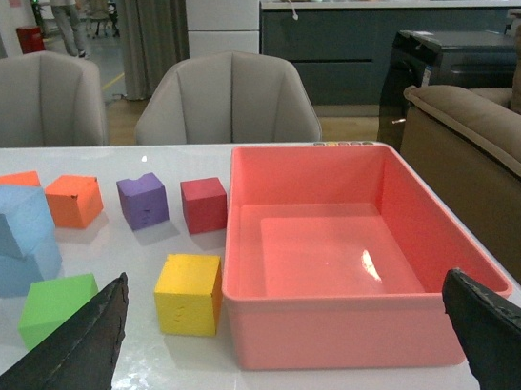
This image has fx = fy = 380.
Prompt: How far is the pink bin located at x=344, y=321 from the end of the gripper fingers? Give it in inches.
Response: approximately 9.9 in

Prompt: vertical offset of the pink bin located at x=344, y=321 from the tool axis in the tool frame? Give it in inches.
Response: down 7.2 in

